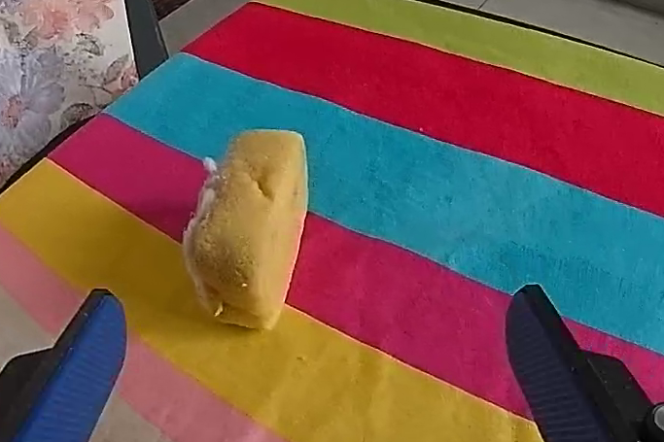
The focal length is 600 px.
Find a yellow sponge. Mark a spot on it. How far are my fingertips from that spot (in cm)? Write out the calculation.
Where the fingertips would meet: pixel (320, 310), depth ≈ 12.9 cm
Yellow sponge: pixel (244, 234), depth ≈ 19.0 cm
Forward = object depth - fingertip depth = 19.0 - 12.9 = 6.1 cm
Right of the fingertips ≈ -2.4 cm
Down from the fingertips ≈ -0.8 cm
Straight-line distance = √(forward² + right² + down²) = √(6.1² + (-2.4)² + (-0.8)²) = 6.6 cm
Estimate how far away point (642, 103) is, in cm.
27.9
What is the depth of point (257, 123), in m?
0.310
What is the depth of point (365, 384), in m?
0.196
